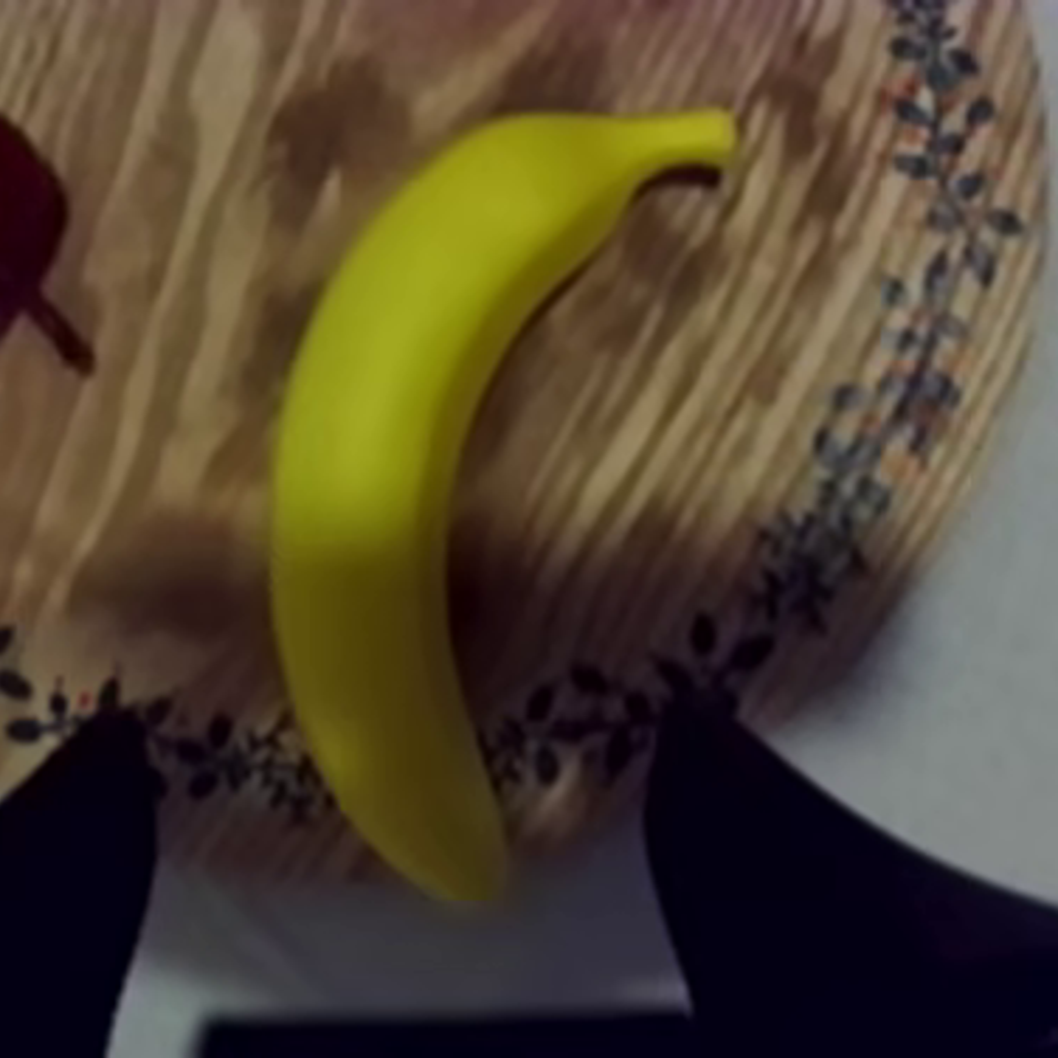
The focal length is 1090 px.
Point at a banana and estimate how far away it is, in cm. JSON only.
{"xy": [386, 536], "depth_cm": 18.8}
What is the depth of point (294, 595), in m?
0.190
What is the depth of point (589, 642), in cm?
21.6
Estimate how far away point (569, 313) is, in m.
0.220
